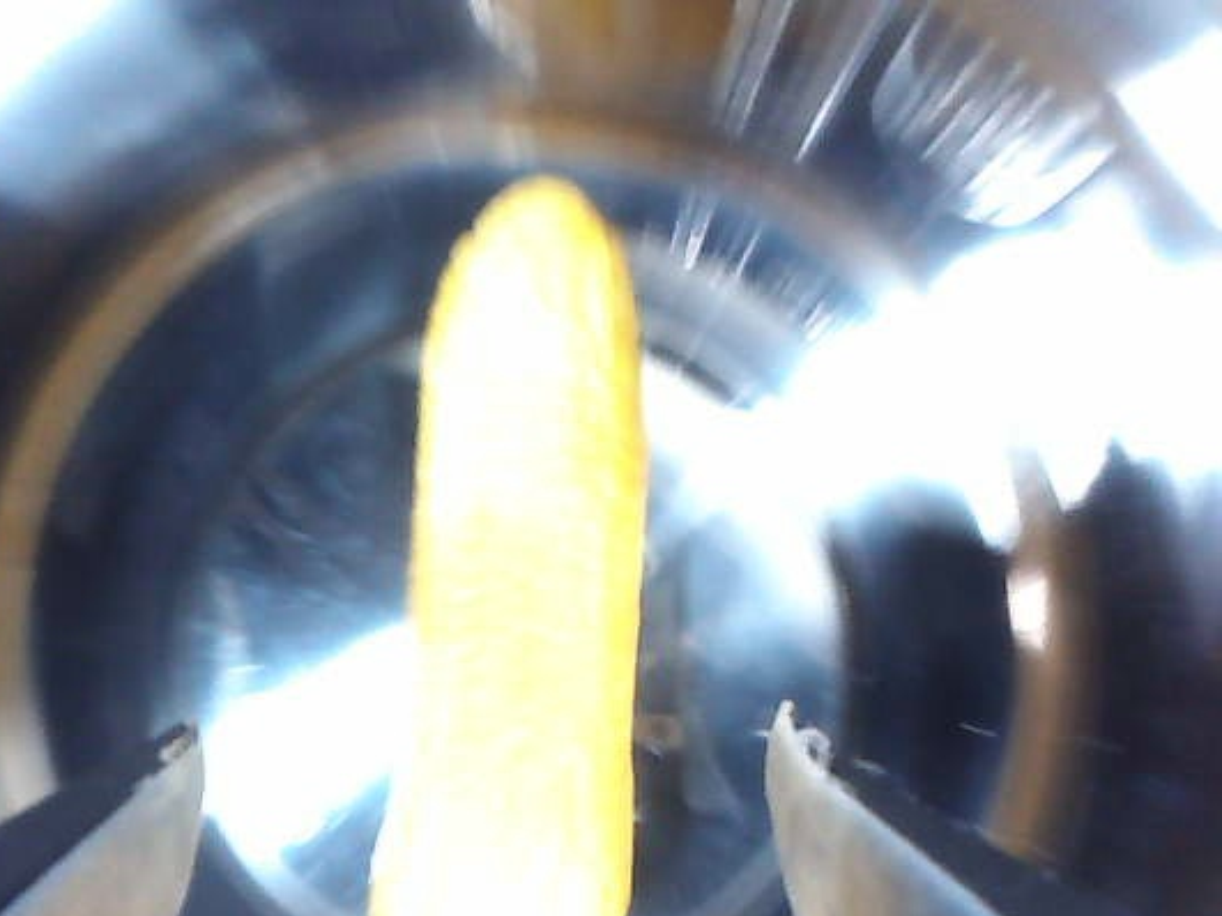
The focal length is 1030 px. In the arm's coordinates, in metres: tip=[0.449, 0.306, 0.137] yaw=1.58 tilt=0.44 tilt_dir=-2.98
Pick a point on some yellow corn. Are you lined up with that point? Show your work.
Yellow corn: at (521, 599)
Spot straight below the gripper: (516, 723)
Error right in the image ≈ 0.001 m
Error up in the image ≈ 0.020 m
Image right, in the arm's axes = (cos(yaw), sin(yaw)) = (cos(1.58), sin(1.58)) = (-0.009, 1.000)
Image up, in the arm's axes = (-sin(yaw), cos(yaw)) = (-1.000, -0.009)
Move = error right · image right + error up · image up = 0.001 · (-0.009, 1.000) + 0.020 · (-1.000, -0.009) = (-0.020, 0.001) m
New position = tip + move = (0.449, 0.306) + (-0.020, 0.001) = (0.429, 0.307) m
Distance to move = √((-0.020)² + 0.001²) = 0.02002 m
Lined up (within 0.02 m)? 0.02002 ≥ 0.02, so no
